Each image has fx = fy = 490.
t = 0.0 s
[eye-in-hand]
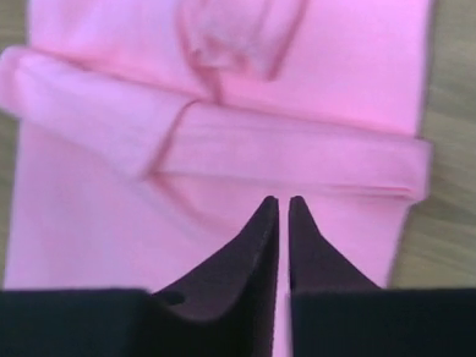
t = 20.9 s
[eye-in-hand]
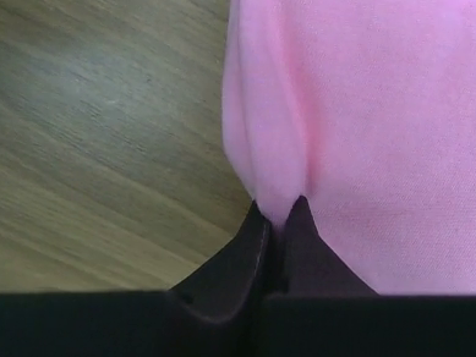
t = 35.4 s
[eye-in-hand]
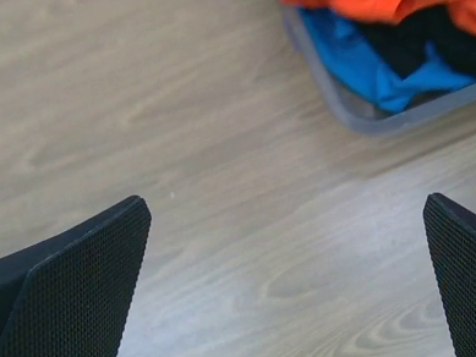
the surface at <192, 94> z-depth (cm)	50.2
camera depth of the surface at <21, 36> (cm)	56.5
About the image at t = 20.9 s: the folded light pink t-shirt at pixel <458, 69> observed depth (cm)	13.3
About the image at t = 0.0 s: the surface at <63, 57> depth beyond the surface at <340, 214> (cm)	4.2
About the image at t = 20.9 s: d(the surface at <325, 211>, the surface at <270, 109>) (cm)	4.0
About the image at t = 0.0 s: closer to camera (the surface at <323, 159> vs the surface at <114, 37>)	surface at <323, 159>
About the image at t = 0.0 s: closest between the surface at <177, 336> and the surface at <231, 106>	surface at <177, 336>
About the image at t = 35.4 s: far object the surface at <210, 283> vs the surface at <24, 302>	surface at <210, 283>
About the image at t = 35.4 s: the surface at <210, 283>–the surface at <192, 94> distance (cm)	18.9
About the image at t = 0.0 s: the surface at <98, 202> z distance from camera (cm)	27.0
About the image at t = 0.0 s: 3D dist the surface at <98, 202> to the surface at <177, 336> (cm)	23.8
